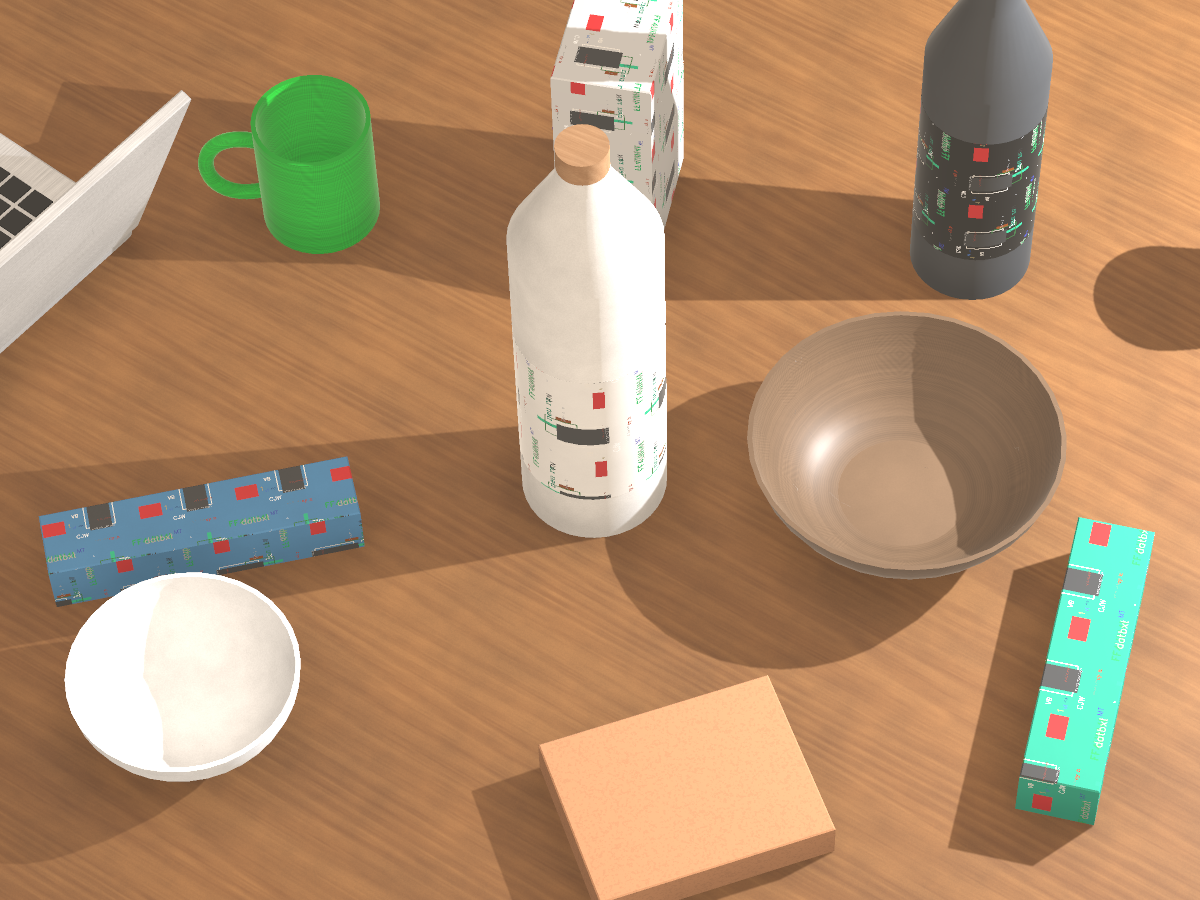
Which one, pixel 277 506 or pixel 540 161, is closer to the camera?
pixel 277 506

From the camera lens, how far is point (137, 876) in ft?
6.948

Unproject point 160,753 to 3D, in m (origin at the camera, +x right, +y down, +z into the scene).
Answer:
(-0.253, 0.175, 2.159)

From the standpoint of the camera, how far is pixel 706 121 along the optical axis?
7.988 feet

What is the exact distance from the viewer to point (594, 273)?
205.0 cm

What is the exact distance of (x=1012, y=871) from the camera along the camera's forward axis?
6.916ft

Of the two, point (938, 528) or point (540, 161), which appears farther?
point (540, 161)

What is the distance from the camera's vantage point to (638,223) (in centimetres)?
205.7

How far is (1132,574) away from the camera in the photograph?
7.145 ft

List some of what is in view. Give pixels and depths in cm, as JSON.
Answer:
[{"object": "box", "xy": [1085, 671], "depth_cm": 214.0}, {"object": "mug", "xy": [307, 164], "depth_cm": 230.8}]

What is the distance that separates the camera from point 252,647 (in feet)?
7.178

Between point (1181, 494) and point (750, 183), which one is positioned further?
point (750, 183)

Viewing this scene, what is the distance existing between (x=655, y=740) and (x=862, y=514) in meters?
0.212

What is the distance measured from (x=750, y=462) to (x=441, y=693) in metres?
0.226

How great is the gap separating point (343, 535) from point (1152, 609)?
481mm

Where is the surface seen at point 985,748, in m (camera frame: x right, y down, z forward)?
(0.222, 0.172, 2.155)

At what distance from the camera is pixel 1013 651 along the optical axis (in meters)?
2.193

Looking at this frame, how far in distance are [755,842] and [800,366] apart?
12.50 inches
